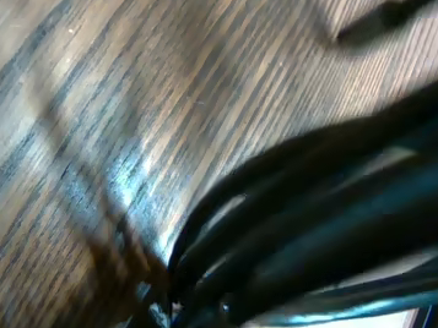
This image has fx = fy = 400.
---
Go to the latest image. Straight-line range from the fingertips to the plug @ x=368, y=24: 12.2 cm.
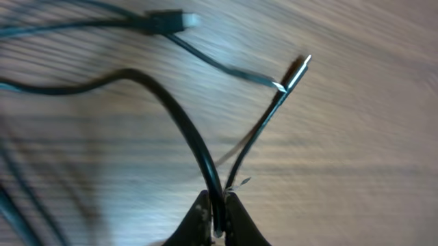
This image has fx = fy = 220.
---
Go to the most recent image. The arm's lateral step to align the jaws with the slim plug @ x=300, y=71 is 6.5 cm right.
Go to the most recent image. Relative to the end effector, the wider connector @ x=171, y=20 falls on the left.
